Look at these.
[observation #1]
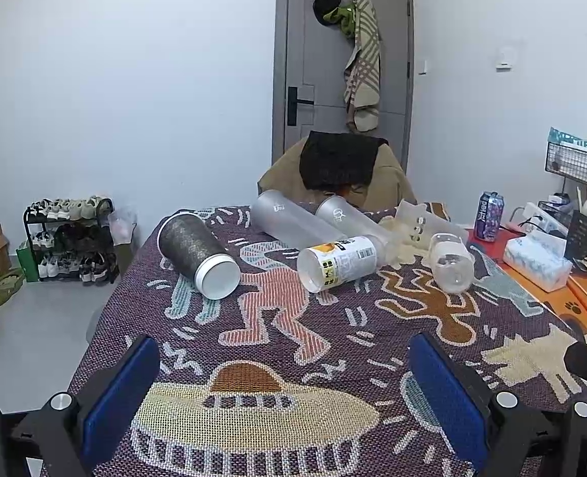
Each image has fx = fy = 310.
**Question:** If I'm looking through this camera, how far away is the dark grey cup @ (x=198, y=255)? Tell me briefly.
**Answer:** 0.40 metres, roughly.

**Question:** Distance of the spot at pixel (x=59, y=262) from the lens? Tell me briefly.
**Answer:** 1.62 metres.

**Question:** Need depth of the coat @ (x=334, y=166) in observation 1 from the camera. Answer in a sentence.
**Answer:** It's roughly 1.14 metres from the lens.

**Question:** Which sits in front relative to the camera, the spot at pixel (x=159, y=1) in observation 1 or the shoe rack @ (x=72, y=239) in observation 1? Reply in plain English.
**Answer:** The spot at pixel (x=159, y=1) in observation 1, by the look of it.

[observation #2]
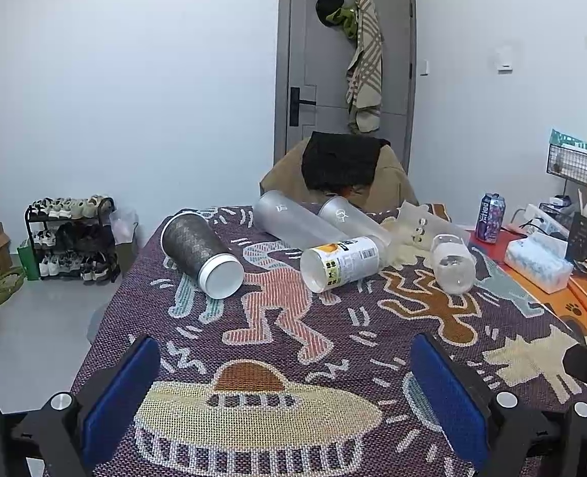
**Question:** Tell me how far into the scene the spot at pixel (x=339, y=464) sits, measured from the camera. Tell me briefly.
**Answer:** Somewhere near 0.20 metres.

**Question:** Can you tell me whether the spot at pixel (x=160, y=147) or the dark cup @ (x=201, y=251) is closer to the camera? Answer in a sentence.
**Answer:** It looks like the dark cup @ (x=201, y=251) is nearer.

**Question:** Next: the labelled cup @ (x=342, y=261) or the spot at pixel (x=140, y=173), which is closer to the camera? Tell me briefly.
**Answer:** Looks like the labelled cup @ (x=342, y=261).

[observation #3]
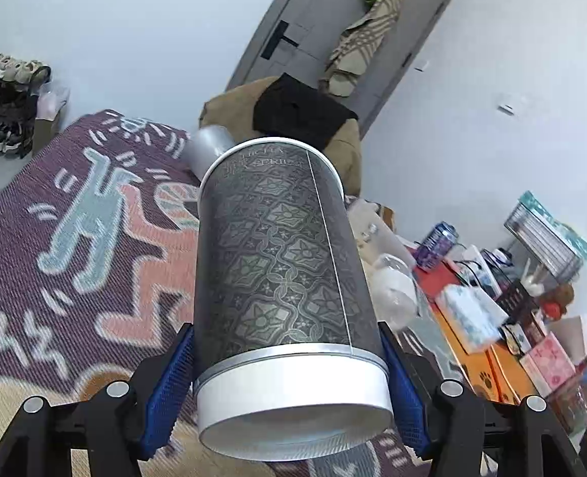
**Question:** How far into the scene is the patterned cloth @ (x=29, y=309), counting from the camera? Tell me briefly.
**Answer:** Maybe 0.18 metres.

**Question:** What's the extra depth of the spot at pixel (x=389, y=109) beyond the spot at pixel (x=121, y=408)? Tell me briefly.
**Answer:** Roughly 1.67 metres farther from the camera.

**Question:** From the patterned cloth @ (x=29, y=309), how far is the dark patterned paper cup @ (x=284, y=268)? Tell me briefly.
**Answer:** About 0.23 metres, straight-line.

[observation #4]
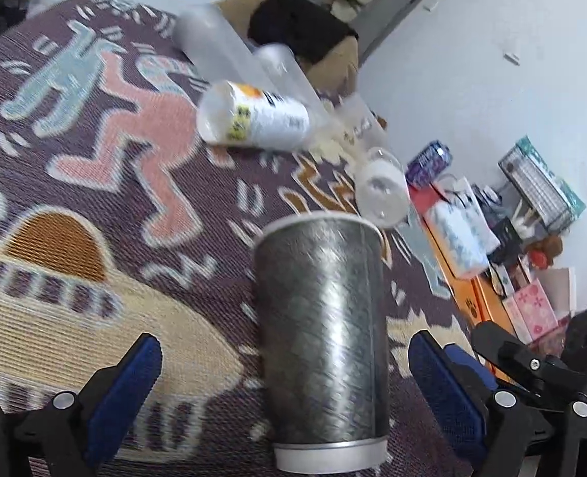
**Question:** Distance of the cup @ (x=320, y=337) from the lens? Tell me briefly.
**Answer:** Roughly 0.15 metres from the viewpoint.

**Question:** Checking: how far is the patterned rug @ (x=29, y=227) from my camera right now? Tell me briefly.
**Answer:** Roughly 0.14 metres from the viewpoint.

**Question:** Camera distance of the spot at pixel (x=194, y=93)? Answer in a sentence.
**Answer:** It's 0.33 metres away.

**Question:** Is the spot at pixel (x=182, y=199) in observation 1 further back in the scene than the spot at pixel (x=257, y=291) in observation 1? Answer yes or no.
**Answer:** yes

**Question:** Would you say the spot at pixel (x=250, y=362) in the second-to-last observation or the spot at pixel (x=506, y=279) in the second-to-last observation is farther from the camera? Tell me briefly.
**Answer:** Farther: the spot at pixel (x=506, y=279) in the second-to-last observation

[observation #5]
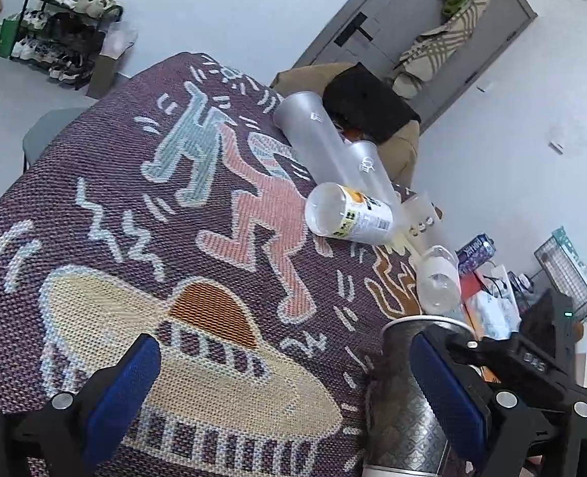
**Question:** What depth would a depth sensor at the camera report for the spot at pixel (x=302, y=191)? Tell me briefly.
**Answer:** 0.42 metres.

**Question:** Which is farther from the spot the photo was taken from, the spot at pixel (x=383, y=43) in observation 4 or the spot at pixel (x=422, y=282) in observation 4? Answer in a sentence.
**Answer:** The spot at pixel (x=383, y=43) in observation 4 is the farther one.

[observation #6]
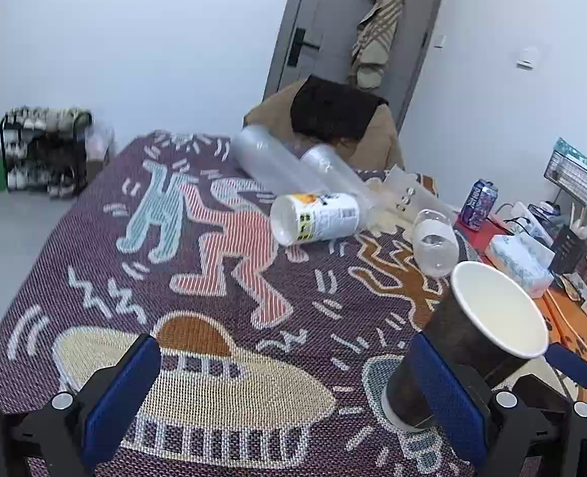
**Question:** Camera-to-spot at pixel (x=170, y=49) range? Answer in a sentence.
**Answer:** The spot at pixel (x=170, y=49) sits about 1.41 metres away.

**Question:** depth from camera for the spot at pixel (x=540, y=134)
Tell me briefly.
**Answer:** Maybe 0.86 metres.

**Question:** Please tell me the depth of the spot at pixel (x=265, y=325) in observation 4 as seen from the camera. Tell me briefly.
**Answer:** Looks like 0.17 metres.

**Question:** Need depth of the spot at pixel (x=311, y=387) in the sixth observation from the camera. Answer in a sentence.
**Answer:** It's 0.24 metres away.

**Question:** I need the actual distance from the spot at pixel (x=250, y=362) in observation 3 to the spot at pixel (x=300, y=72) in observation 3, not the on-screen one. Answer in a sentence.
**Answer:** It comes to 1.78 metres.

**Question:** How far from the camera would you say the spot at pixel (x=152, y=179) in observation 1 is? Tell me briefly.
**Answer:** Maybe 1.76 metres.

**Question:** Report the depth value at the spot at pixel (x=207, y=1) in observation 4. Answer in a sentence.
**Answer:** It's roughly 1.24 metres from the lens.

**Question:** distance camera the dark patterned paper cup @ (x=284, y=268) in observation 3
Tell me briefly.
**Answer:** Looks like 0.10 metres.

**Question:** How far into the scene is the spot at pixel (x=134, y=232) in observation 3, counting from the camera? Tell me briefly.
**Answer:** 0.32 metres.

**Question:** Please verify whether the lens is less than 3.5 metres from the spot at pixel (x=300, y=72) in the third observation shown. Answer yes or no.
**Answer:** yes

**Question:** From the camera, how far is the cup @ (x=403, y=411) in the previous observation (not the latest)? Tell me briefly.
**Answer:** Roughly 0.19 metres from the viewpoint.

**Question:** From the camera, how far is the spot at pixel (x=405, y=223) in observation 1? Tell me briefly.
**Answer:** Roughly 0.58 metres.

